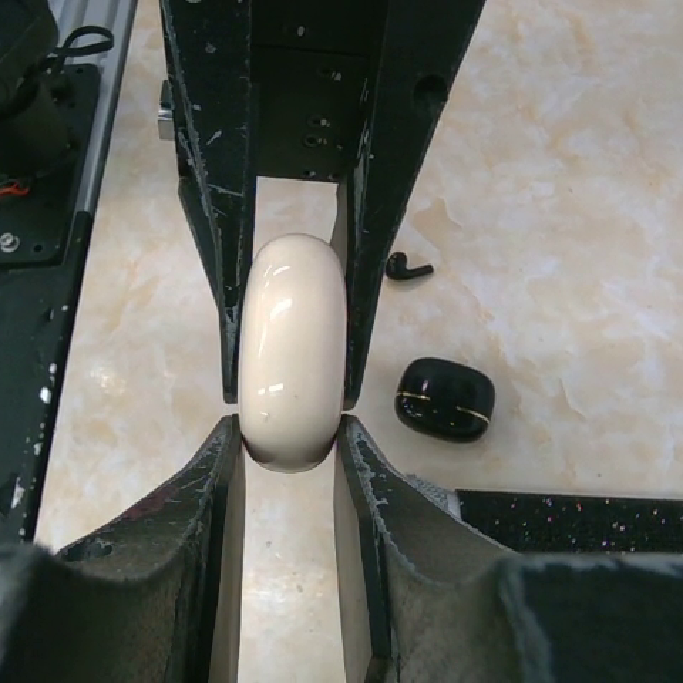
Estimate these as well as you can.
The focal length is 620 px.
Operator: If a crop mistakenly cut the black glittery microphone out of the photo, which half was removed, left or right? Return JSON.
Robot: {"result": "right"}
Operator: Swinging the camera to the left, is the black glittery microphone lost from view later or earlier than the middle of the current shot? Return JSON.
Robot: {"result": "earlier"}
